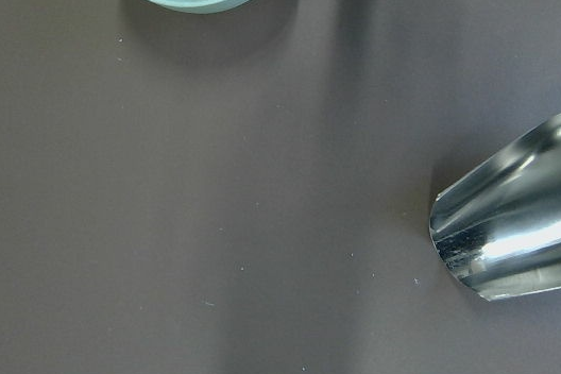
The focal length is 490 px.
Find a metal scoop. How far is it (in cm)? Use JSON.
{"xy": [543, 218], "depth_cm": 29.5}
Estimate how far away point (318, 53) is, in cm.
34.8
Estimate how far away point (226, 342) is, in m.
0.328
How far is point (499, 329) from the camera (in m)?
0.311
